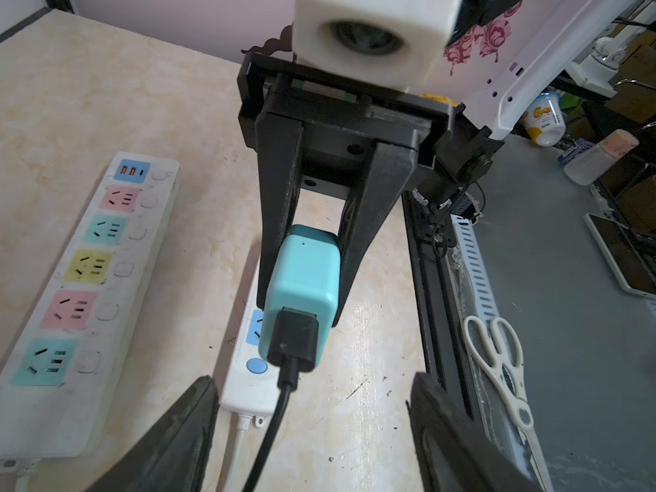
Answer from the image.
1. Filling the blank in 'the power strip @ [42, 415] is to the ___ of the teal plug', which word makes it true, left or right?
left
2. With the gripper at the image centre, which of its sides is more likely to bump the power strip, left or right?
left
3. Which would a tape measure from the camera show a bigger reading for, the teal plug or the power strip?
the power strip
